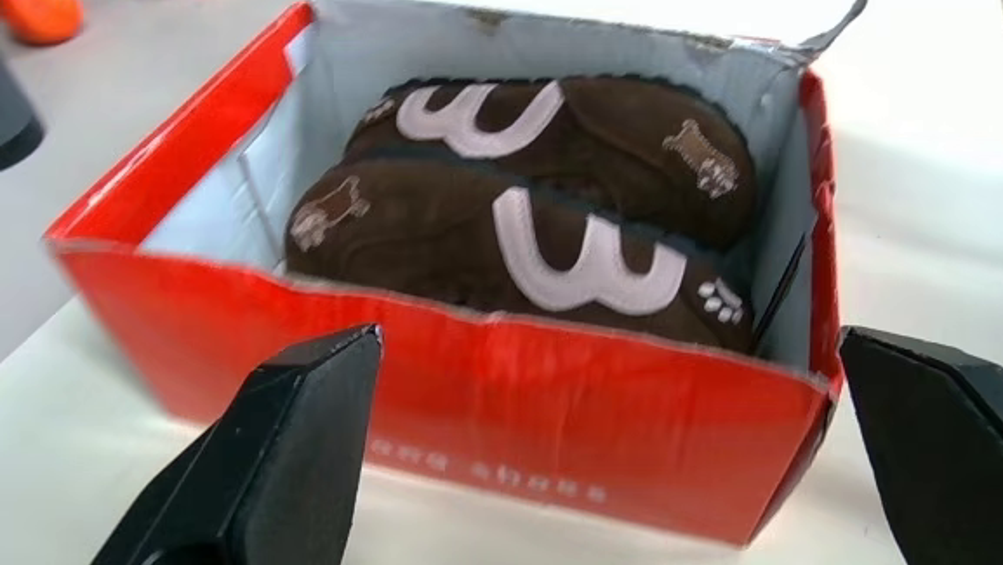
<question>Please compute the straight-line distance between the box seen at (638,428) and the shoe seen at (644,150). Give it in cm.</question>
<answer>10.5 cm</answer>
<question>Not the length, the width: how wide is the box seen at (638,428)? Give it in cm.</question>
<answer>19.3 cm</answer>
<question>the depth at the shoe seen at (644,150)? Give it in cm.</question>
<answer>23.4 cm</answer>
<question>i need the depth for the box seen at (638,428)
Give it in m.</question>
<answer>0.174 m</answer>
